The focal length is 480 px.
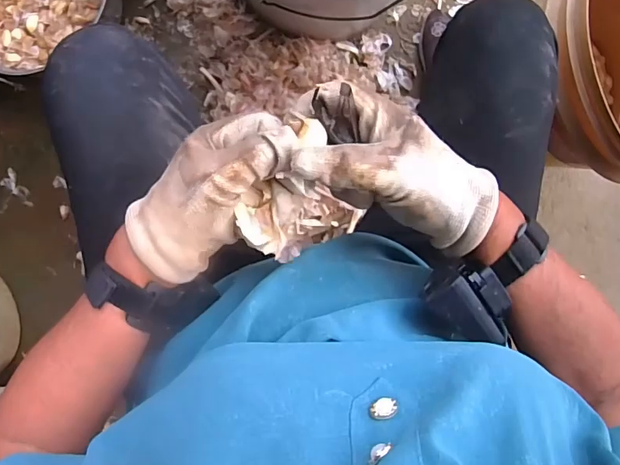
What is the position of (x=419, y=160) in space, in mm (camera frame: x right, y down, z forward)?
(67, -41, 280)

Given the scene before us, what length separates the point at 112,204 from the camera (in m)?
0.37

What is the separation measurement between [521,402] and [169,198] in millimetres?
242

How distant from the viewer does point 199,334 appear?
0.34 metres

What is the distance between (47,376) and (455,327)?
0.28 m

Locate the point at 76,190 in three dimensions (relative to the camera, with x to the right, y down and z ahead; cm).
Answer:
(-20.3, -3.5, 38.0)

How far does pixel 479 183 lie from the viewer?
0.29m

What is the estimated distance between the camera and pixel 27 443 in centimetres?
26.5

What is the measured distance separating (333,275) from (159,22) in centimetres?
63.0

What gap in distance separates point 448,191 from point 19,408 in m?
0.32

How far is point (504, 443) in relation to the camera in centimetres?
21.3

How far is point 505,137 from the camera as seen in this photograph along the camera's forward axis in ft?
1.25

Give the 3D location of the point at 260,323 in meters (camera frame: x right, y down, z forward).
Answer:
(-0.034, 0.065, 0.339)

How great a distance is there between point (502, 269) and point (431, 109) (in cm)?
20.2

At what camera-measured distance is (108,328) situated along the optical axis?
0.29m

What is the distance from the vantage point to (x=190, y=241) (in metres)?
0.29

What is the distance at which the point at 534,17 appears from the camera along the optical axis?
36.5 cm
